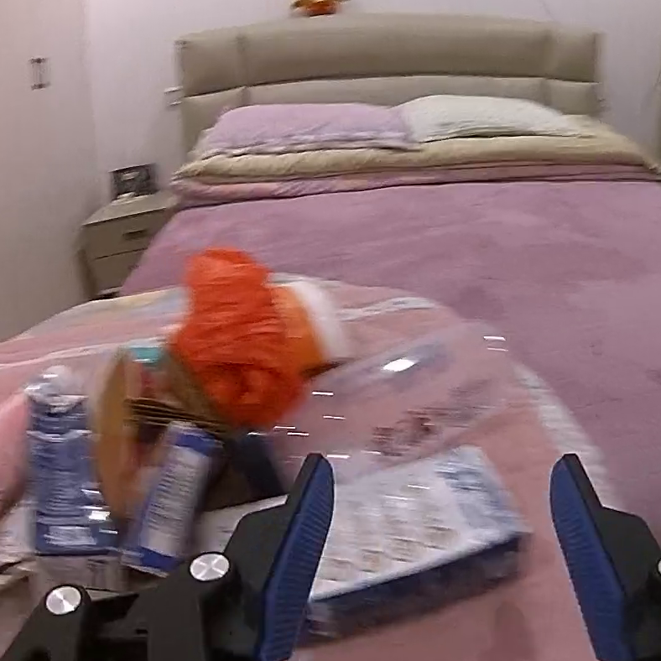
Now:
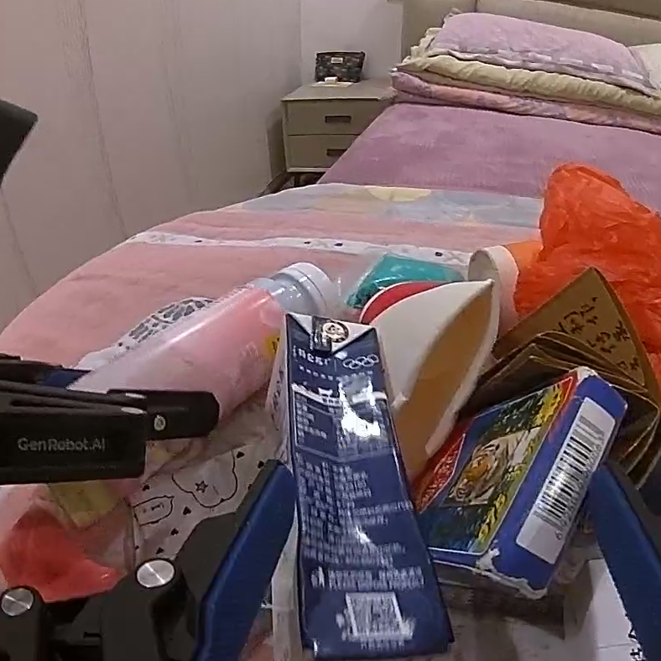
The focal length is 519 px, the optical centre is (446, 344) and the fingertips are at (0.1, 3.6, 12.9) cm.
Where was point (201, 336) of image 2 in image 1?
out of view
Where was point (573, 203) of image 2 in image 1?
[194, 284]
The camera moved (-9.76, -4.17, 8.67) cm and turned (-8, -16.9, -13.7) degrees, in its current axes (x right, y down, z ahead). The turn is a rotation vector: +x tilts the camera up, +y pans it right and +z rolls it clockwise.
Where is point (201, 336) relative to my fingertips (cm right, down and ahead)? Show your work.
In image 1: out of view, so can't triangulate
Depth ≈ 20.2 cm
Right of the camera ≈ -10.4 cm
Down from the camera ≈ -0.3 cm
Offset = (right, down, depth) - fingertips = (-10.4, -0.3, 20.2) - (0.1, 3.6, 12.9) = (-10.5, -3.9, 7.3) cm
Between the fingers? no
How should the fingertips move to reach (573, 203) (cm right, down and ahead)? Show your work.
In image 1: (194, 284)
Lens distortion: too large to triangulate
Depth ≈ 21.5 cm
Right of the camera ≈ 5.5 cm
Down from the camera ≈ -6.1 cm
Offset = (right, down, depth) - fingertips = (5.5, -6.1, 21.5) - (0.1, 3.6, 12.9) = (5.4, -9.7, 8.6) cm
Between the fingers? no
